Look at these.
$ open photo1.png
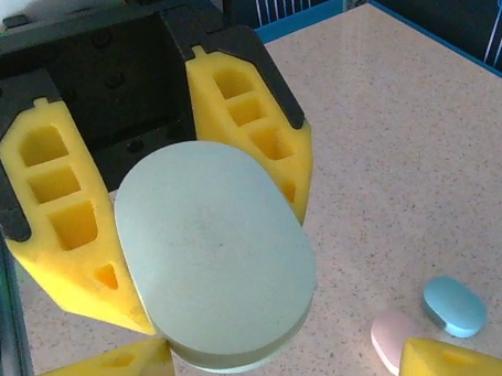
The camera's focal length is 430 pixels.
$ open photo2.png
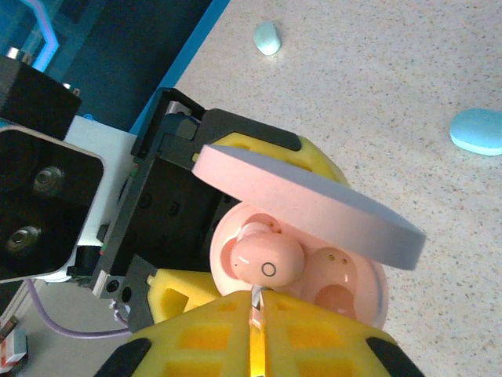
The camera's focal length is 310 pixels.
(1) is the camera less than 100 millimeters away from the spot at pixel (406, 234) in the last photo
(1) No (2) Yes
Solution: 2
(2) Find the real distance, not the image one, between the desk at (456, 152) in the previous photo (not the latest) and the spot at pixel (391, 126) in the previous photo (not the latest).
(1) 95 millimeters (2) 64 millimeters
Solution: 1
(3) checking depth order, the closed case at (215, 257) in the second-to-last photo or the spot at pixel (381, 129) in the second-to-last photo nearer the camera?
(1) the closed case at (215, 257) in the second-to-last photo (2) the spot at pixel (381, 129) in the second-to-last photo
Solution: 1
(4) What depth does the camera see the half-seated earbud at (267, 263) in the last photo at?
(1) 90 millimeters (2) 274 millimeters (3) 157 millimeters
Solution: 1
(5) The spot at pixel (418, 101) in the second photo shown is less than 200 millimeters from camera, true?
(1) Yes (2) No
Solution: 2
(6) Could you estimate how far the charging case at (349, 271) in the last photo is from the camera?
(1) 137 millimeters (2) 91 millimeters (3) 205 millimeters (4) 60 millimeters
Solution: 2
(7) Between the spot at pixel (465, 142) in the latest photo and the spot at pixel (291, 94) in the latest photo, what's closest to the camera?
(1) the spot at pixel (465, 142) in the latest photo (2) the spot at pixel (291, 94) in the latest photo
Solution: 1
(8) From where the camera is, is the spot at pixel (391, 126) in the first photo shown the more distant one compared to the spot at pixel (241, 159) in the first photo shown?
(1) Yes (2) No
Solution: 1
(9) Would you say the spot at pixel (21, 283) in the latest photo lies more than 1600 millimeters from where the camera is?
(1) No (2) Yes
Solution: 1
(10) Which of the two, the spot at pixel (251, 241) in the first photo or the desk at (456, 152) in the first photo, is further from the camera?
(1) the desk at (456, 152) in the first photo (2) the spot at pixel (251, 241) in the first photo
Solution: 1
